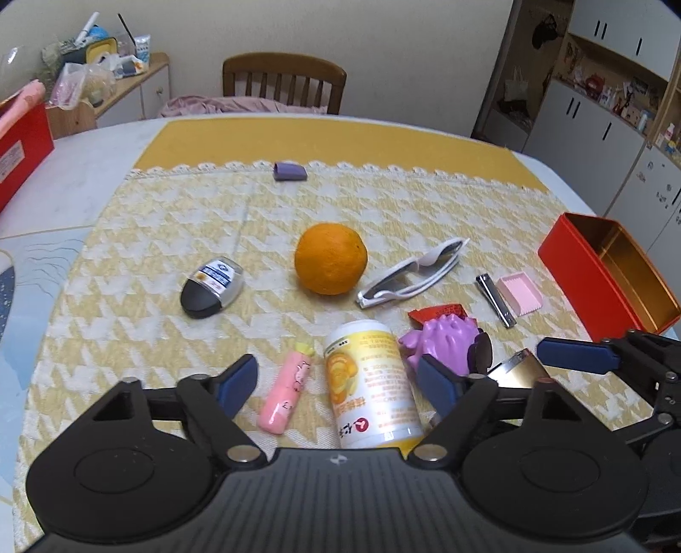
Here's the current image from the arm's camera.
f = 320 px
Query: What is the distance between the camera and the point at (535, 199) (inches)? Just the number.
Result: 17.5
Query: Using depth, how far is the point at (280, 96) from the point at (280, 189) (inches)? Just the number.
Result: 34.6
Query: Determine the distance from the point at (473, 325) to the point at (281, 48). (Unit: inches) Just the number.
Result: 44.9
